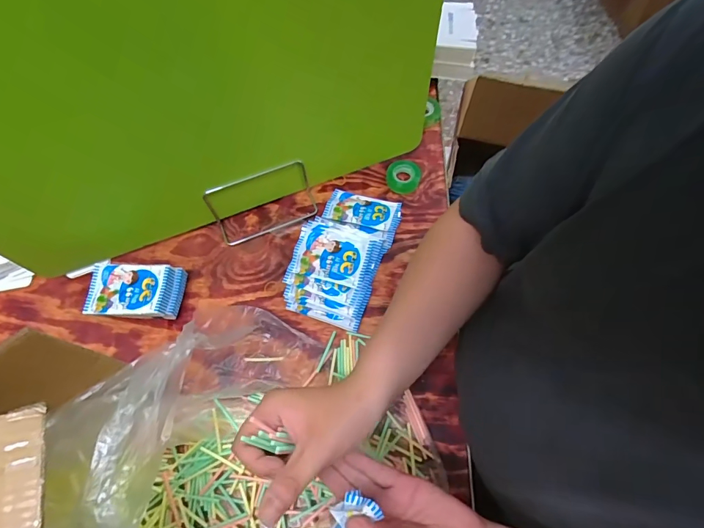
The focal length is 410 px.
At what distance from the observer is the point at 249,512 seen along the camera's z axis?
46.8 cm

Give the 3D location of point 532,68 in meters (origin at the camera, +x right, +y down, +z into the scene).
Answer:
(0.679, -0.735, 1.553)

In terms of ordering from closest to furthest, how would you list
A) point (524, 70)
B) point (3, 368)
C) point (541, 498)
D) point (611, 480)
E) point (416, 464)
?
point (611, 480) < point (3, 368) < point (541, 498) < point (416, 464) < point (524, 70)

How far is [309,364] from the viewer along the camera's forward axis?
0.543 metres

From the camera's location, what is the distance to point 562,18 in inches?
65.07

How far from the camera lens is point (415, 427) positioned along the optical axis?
1.648 ft

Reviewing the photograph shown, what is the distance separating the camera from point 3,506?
279 millimetres

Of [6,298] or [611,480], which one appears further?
[6,298]

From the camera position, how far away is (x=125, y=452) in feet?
1.105

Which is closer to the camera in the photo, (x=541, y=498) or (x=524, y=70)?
(x=541, y=498)

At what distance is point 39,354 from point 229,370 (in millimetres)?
214

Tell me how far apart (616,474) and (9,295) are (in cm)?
74.6

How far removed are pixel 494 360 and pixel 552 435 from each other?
0.093 m

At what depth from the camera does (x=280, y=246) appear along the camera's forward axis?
2.015 ft

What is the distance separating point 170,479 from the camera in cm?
48.0

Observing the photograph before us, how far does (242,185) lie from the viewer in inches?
22.55

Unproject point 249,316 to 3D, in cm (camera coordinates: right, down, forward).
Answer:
(-13.0, 6.7, 52.4)

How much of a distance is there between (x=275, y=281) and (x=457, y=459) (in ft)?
1.076

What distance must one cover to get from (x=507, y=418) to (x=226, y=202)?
45.3 cm

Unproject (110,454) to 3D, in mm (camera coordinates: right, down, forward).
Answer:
(-194, 152, 331)

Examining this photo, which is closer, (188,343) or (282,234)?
(188,343)

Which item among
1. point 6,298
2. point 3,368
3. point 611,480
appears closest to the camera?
point 611,480

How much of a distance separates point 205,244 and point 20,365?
1.010 feet
